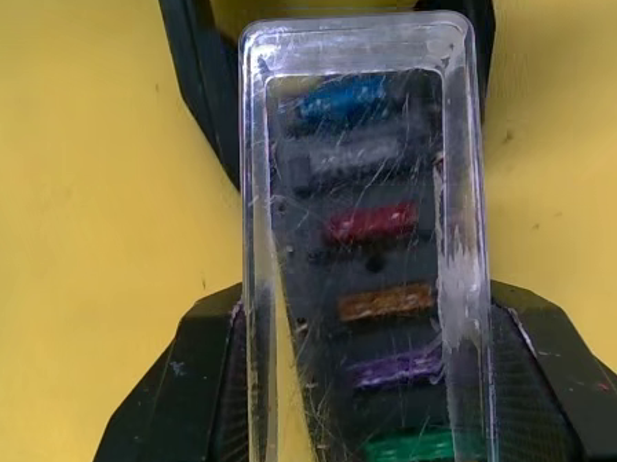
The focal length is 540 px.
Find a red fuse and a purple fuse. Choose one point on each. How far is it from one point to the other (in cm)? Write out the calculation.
Red fuse: at (368, 224), depth: about 9.7 cm
Purple fuse: at (420, 365), depth: about 9.6 cm
Gap in the image plane: about 2.7 cm
Depth gap = 9.7 - 9.6 = 0.1 cm
Straight-line distance = sqrt(gap in the image plane^2 + depth gap^2) = sqrt(2.7^2 + 0.1^2) = 2.7 cm
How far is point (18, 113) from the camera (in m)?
0.157
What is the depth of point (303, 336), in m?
0.098
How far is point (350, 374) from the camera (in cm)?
9.8
